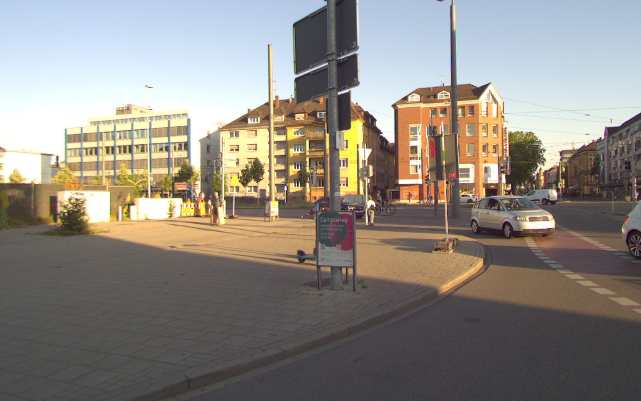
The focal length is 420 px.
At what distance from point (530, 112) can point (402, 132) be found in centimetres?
4712

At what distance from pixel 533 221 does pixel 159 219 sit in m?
21.1

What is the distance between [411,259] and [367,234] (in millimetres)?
6928

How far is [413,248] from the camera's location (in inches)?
460

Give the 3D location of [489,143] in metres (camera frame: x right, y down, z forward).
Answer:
(28.73, -9.34, 70.80)

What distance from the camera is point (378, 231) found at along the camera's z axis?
1779 cm

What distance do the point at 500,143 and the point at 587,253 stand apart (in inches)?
2627

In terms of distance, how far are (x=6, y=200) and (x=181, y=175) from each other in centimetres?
3185

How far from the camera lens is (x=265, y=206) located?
2619cm

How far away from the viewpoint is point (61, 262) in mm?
10678

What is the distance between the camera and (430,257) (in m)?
9.95

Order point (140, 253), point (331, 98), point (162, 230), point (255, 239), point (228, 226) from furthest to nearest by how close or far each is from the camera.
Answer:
point (228, 226) → point (162, 230) → point (255, 239) → point (140, 253) → point (331, 98)

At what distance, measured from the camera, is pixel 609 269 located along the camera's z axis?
828cm

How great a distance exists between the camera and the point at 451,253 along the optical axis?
10602 mm

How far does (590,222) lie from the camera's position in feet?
62.2

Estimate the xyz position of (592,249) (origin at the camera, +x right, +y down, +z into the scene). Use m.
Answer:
(7.28, 1.25, 11.15)

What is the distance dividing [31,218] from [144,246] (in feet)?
45.1

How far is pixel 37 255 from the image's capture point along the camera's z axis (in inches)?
464

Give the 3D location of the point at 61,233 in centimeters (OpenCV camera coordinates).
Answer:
(-1086, 133, 1787)

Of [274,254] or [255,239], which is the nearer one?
[274,254]

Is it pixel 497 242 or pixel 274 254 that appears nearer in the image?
pixel 274 254

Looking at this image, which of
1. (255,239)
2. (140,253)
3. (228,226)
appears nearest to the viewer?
(140,253)

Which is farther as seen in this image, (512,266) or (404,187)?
(404,187)
